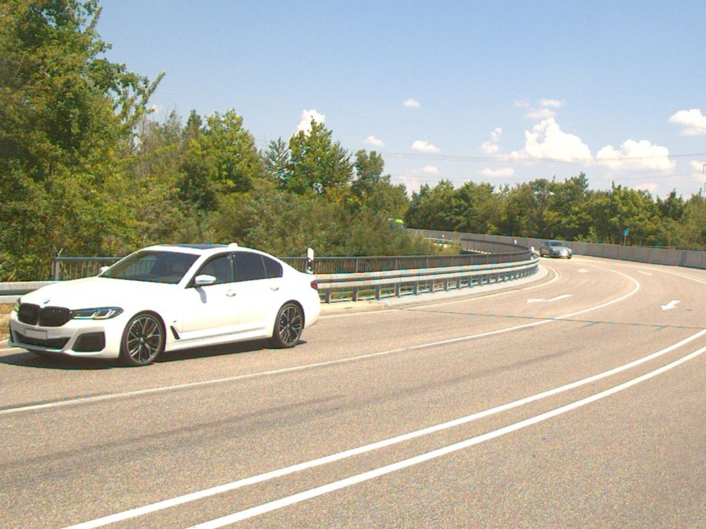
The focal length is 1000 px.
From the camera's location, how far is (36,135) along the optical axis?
84.4 ft

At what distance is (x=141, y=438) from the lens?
8439 millimetres

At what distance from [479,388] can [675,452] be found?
3.89 meters

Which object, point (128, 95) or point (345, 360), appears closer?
point (345, 360)

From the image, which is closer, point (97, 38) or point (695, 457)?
point (695, 457)

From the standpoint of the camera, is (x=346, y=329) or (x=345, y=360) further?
(x=346, y=329)

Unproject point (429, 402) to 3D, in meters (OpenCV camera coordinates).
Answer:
(0.80, 1.38, 10.51)

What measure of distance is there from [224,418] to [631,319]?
50.5ft

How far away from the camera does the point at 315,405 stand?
10112mm

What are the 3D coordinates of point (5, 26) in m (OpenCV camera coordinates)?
(-6.66, -4.38, 20.07)

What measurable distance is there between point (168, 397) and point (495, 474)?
15.1ft

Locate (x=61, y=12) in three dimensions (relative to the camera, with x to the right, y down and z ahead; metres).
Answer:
(-6.46, -5.36, 22.97)

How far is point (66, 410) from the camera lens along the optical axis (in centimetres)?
977

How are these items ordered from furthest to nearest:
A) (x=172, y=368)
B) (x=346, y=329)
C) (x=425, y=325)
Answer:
(x=425, y=325)
(x=346, y=329)
(x=172, y=368)

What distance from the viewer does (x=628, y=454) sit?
7.79 metres

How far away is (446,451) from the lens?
786 cm

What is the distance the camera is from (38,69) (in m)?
23.1

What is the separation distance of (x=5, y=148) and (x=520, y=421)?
18.6 meters

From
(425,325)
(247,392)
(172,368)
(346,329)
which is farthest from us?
(425,325)

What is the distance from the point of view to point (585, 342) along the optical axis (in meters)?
17.3

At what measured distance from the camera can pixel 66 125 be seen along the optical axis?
968 inches

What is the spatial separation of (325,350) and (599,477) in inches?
345

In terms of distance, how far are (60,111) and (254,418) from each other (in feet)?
52.4
